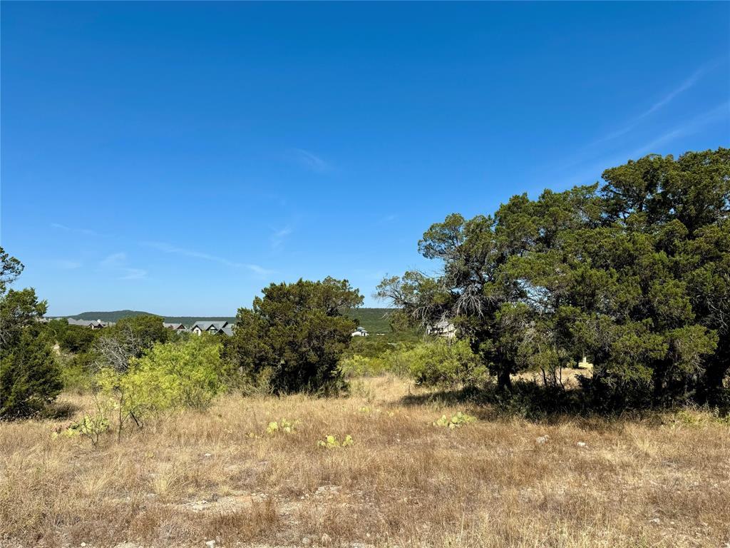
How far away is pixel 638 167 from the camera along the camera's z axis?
1170 centimetres

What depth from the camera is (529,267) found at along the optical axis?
35.0ft

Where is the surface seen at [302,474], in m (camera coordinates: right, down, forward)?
(-1.06, 3.39, 7.04)

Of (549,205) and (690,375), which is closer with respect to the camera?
(690,375)

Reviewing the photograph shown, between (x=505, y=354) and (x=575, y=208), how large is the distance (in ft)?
16.8

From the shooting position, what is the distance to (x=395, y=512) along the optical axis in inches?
216

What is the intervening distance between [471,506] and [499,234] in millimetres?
9626

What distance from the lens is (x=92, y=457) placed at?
829 cm

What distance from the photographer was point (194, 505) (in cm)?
585

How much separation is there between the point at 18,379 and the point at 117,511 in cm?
1176

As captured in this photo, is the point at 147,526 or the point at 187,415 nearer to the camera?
the point at 147,526

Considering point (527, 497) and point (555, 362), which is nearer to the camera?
point (527, 497)

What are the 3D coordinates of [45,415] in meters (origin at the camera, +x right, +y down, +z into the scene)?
(-11.53, 5.11, 15.02)

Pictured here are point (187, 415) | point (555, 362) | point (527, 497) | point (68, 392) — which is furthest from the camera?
point (68, 392)

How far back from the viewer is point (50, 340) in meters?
15.7

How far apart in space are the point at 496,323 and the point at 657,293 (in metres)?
4.63

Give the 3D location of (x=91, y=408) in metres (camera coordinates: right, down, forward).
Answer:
(-11.15, 5.48, 16.95)

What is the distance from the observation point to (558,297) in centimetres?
1055

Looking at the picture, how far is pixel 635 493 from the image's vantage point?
237 inches

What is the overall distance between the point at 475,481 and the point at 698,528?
280cm

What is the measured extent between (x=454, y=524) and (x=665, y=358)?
25.8ft

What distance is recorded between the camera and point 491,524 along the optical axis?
16.3 feet

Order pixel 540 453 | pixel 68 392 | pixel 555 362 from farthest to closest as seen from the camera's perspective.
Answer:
pixel 68 392
pixel 555 362
pixel 540 453
